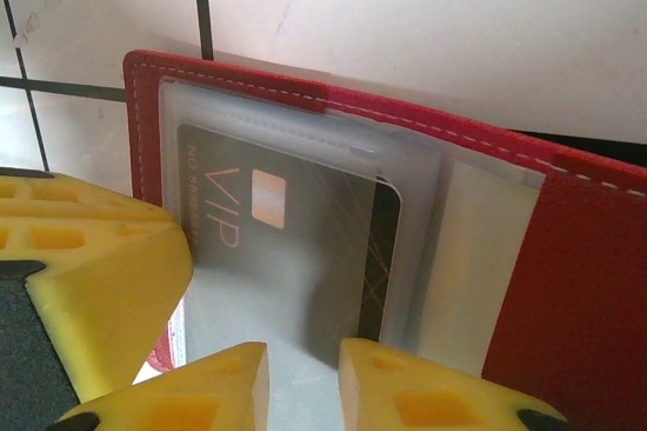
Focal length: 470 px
Moving straight along its axis, the tool tip reaches the level of the pocket at x=307, y=247 after 12mm.
To aim directly at the pocket at x=307, y=247, the end effector must shift, in its own camera frame, up.
